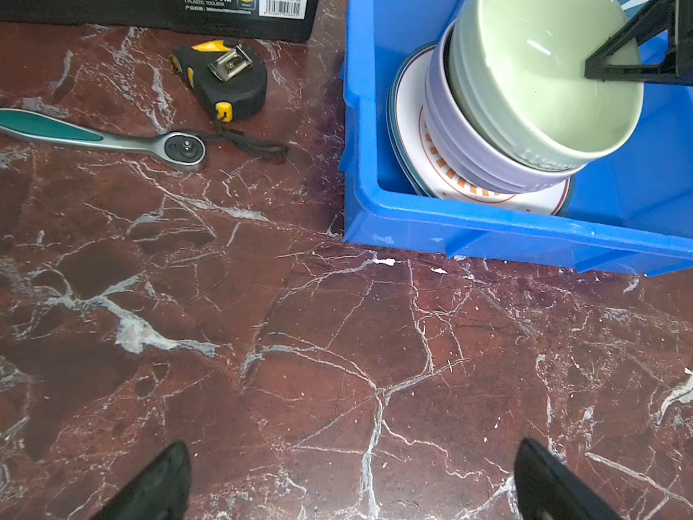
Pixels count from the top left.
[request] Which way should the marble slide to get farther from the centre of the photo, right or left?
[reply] left
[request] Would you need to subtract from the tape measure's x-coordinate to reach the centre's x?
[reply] no
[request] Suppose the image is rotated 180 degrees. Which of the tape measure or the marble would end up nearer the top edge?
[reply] the marble
